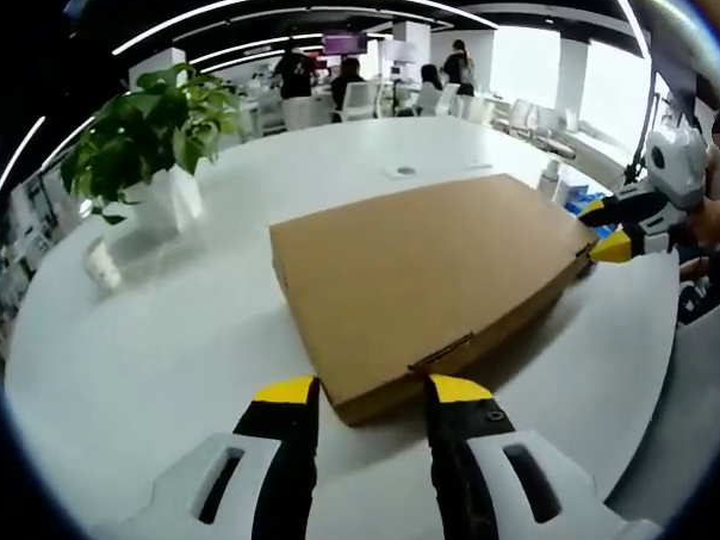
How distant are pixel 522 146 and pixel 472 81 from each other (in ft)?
9.836

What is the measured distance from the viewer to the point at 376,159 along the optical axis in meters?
0.548

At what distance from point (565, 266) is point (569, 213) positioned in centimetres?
10.7

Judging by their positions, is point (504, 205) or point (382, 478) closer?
point (382, 478)

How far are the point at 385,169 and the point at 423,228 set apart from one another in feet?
1.187

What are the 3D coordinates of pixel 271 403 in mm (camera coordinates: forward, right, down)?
(84, -35, 52)

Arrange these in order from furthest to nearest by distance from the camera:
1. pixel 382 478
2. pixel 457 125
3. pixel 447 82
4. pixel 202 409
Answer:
pixel 447 82 → pixel 457 125 → pixel 202 409 → pixel 382 478

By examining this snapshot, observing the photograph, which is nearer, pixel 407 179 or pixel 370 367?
pixel 370 367

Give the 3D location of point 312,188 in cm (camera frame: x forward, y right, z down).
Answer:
(44.5, -8.8, -14.9)

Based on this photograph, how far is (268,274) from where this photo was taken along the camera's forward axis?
29.0 centimetres

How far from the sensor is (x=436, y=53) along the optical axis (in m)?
4.283

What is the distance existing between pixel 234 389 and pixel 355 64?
3.009 meters

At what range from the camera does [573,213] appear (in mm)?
321

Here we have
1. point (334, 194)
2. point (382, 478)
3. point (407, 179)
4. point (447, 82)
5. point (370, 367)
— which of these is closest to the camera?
point (370, 367)

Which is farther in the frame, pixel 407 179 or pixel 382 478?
pixel 407 179

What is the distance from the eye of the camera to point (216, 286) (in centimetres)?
27.9

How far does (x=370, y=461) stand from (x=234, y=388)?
13.2 cm

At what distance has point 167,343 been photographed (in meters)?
0.218

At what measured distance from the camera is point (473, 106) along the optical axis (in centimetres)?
287.6

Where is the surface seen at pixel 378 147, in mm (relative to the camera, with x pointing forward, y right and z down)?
(620, 46, -329)

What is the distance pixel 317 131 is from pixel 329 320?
850 millimetres

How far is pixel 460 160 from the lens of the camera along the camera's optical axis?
0.545 m

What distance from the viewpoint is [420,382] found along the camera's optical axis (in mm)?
118
